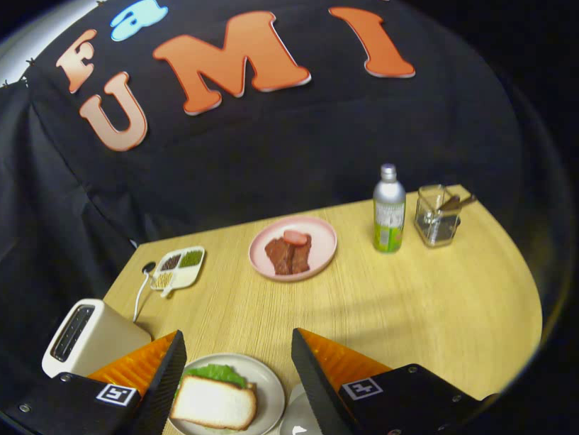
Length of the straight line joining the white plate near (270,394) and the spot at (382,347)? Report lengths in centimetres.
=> 18.2 centimetres
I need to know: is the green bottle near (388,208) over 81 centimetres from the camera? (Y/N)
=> N
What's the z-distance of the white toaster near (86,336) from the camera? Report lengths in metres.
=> 0.209 metres
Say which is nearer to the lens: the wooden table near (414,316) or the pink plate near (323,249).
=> The wooden table
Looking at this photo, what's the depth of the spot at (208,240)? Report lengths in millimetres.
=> 684 millimetres
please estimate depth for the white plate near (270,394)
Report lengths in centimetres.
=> 23.5 centimetres
